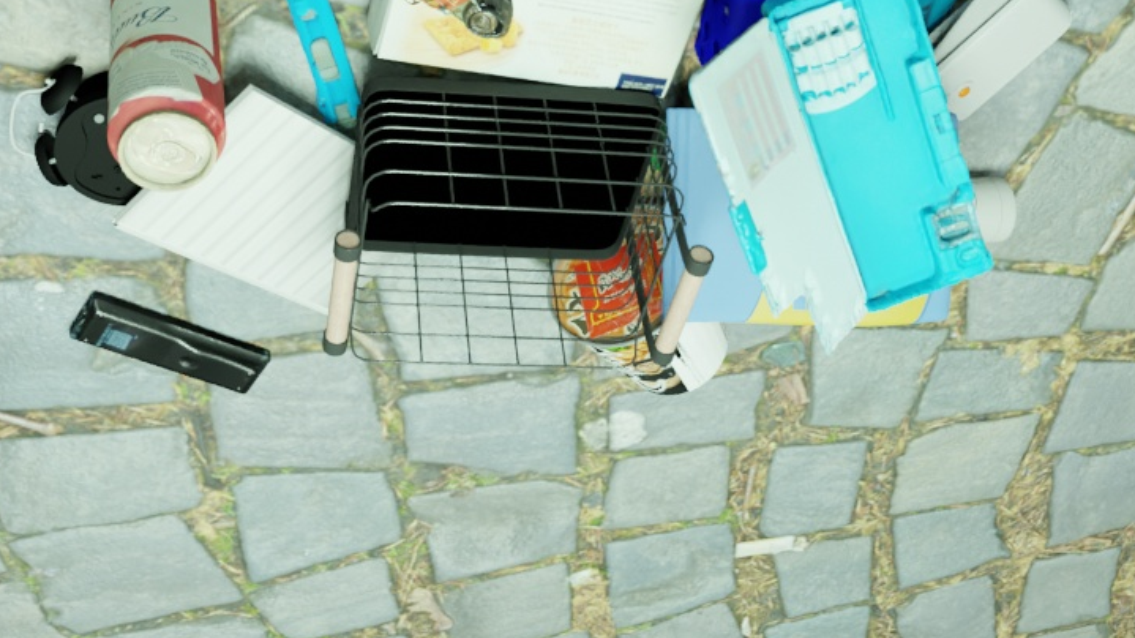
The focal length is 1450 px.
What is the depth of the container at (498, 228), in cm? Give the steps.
Edge pixels: (332, 253), (710, 253)
True span ≈ 25.5 cm
Span in the image = 710 − 332 = 378 px
Depth = focal length × true span ÷ span in the image = 1450 × 25.5 ÷ 378 = 97.8 cm
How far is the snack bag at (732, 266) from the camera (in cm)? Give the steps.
Edge pixels: (666, 120), (946, 318)
True span ≈ 24.6 cm
Span in the image = √((946 − 666)² + (318 − 120)²) = 343 px
Depth = focal length × true span ÷ span in the image = 1450 × 24.6 ÷ 343 = 104.0 cm
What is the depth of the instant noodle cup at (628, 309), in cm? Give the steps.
Edge pixels: (658, 201), (657, 394)
True span ≈ 15.0 cm
Span in the image = √((658 − 657)² + (394 − 201)²) = 193 px
Depth = focal length × true span ÷ span in the image = 1450 × 15.0 ÷ 193 = 112.7 cm
